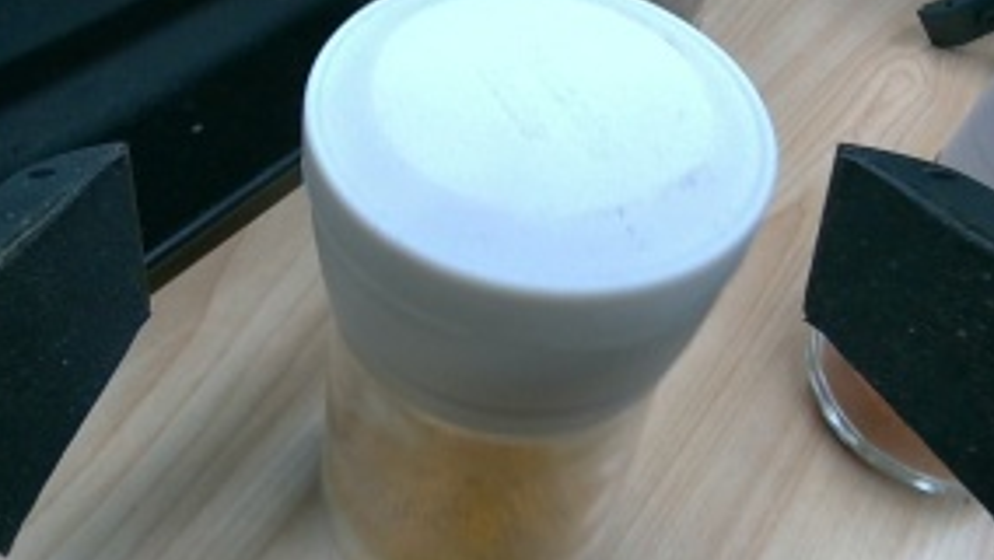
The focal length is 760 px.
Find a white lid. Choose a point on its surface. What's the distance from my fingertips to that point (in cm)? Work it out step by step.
Where the fingertips would meet: pixel (485, 218), depth: about 11.2 cm
White lid: pixel (544, 148), depth: about 8.8 cm
Forward = object depth - fingertip depth = 8.8 - 11.2 = -2.4 cm
Right of the fingertips: about 0.4 cm
Down from the fingertips: about -1.0 cm
Total distance = sqrt(forward^2 + right^2 + down^2) = sqrt((-2.4)^2 + 0.4^2 + (-1.0)^2) = 2.6 cm
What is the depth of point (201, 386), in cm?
21.3
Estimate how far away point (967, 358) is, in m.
0.07
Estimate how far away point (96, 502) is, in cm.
19.0
